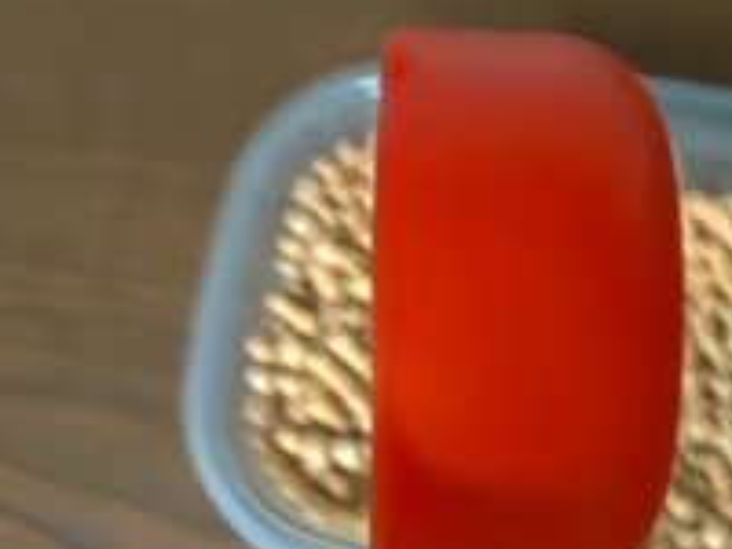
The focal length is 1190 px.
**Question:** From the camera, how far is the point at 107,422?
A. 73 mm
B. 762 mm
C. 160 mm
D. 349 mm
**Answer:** D

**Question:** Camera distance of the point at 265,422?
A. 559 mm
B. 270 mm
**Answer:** B

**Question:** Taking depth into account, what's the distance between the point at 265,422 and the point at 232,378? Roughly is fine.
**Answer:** 13 mm.

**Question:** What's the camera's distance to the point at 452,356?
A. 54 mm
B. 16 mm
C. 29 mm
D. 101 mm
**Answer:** D

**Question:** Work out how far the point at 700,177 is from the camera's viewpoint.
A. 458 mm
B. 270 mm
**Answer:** B

